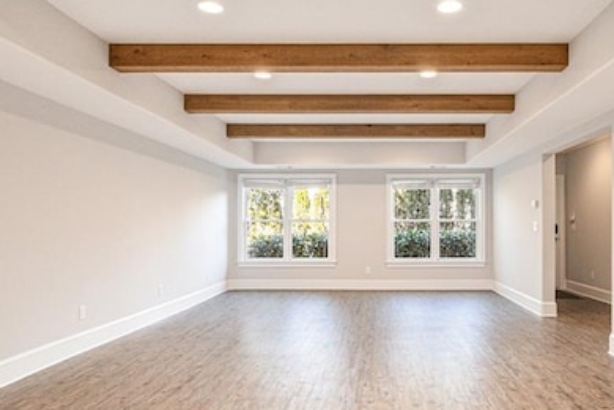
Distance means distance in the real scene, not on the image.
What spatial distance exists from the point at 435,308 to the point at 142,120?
15.4ft

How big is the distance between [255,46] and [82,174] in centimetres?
209

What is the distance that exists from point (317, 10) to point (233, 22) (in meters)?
0.65

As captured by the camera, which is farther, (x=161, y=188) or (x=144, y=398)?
(x=161, y=188)

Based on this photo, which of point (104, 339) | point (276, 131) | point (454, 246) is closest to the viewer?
point (104, 339)

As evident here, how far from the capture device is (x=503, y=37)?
400 centimetres

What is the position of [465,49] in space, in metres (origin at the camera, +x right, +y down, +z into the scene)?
(1.29, -1.25, 4.14)

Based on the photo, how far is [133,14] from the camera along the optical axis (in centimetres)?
361

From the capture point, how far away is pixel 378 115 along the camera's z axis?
251 inches

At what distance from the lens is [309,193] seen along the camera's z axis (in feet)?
30.8

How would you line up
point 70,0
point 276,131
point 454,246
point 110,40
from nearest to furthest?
point 70,0, point 110,40, point 276,131, point 454,246

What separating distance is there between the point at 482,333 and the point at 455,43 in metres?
3.12

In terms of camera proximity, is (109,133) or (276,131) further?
(276,131)

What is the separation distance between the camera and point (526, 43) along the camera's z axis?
4128mm

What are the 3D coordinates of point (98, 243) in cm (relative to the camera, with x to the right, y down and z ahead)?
(-211, 40, 498)

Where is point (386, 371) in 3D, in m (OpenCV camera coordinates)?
(0.65, 1.36, 4.01)

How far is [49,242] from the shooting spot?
426 centimetres

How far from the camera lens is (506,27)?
12.5 ft

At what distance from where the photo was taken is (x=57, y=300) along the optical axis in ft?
14.2

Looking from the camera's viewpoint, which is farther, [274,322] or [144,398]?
[274,322]

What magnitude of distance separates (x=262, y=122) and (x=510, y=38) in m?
3.88

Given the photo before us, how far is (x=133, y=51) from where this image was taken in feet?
13.7

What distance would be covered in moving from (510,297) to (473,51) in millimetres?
5010
